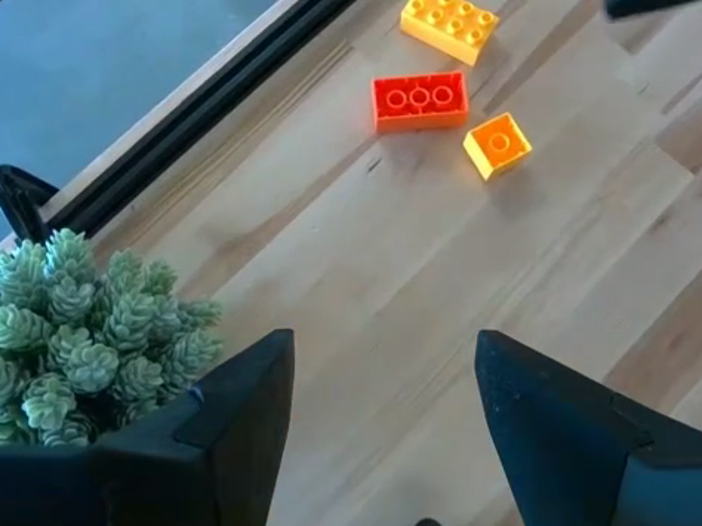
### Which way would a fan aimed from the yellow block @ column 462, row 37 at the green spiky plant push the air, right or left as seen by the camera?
Left

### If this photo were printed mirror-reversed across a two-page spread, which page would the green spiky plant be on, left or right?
Right

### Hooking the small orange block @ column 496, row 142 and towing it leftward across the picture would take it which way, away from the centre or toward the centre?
Toward the centre

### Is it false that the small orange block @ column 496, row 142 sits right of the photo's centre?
No

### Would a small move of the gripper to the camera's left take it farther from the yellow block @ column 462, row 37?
Yes

